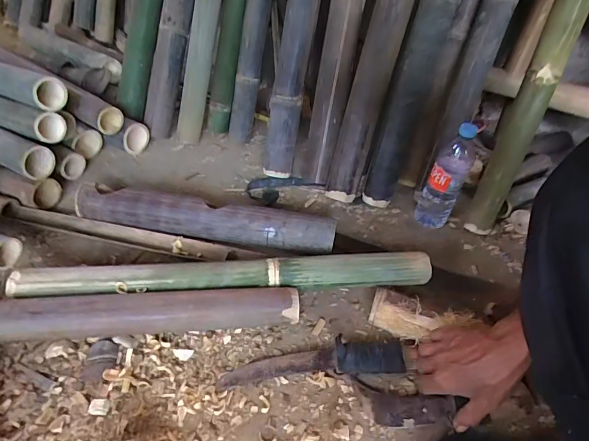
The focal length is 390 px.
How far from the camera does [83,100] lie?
880 mm

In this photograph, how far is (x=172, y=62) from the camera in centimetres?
95.8

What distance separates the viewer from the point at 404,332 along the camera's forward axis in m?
0.595

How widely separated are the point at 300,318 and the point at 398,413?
0.200 metres

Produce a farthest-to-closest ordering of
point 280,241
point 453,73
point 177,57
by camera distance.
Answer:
point 177,57 → point 453,73 → point 280,241

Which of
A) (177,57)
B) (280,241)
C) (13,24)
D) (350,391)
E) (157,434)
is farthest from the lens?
(13,24)

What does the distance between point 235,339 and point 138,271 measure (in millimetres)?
186

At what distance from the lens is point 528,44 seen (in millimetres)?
917

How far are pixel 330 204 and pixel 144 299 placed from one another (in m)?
0.453

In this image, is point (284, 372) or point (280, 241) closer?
point (284, 372)

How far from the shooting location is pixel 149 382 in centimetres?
52.7

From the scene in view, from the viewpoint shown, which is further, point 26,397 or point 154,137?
point 154,137

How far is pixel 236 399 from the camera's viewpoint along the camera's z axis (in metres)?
0.530

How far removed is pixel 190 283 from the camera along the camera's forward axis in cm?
60.5

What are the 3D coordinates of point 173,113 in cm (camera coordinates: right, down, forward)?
(-31.6, -27.9, 101.8)

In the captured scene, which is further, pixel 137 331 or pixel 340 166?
pixel 340 166

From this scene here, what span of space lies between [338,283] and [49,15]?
59.23 inches

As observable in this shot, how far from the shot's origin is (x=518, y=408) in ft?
1.696

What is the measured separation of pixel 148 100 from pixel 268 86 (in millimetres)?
387

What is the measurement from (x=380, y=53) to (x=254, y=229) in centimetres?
47.2

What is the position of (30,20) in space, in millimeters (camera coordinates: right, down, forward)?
(-986, -746, 1452)

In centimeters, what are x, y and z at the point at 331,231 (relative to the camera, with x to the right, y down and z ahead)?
(6.5, 2.0, 69.3)

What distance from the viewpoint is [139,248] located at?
0.700 metres
